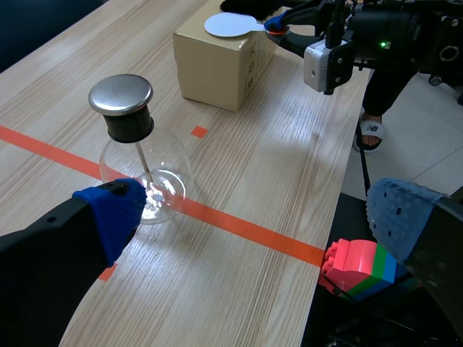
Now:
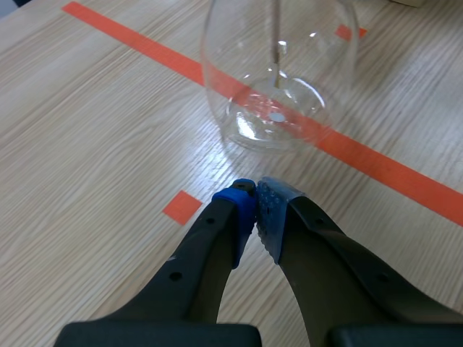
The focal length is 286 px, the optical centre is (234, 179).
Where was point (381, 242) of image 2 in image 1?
[222, 262]
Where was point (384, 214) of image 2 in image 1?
[222, 245]
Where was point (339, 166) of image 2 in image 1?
[197, 223]
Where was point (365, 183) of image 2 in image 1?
[212, 230]
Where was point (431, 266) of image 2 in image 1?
[246, 268]
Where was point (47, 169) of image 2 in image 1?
out of view
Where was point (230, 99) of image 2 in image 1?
hidden
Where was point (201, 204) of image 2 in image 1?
[117, 264]
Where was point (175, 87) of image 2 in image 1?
[85, 185]
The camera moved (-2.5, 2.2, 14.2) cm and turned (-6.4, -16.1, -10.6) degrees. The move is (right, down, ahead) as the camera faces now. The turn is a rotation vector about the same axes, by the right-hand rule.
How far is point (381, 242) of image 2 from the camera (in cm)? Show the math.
In image 1: (222, 262)
Lens distortion: small
Corrected for the turn = (222, 262) rotated by (6.4, 16.1, 10.6) degrees = (290, 234)
Disparity in x = 290 - 381 = -91 px
Pixels from centre = 290 - 234 = 56 px
Depth = (focal length · move right - pixels from centre · move ahead) / disparity = (286 · (-2.5) - 56 · 14.2) / (-91) = (-715 - 795.2) / (-91) = -1510.2 / (-91) = 16.6 cm
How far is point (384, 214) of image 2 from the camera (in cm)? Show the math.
In image 1: (222, 245)
Lens distortion: small
Corrected for the turn = (222, 245) rotated by (6.4, 16.1, 10.6) degrees = (294, 217)
Disparity in x = 294 - 384 = -90 px
Pixels from centre = 294 - 234 = 60 px
Depth = (focal length · move right - pixels from centre · move ahead) / disparity = (286 · (-2.5) - 60 · 14.2) / (-90) = (-715 - 852) / (-90) = -1567 / (-90) = 17.4 cm
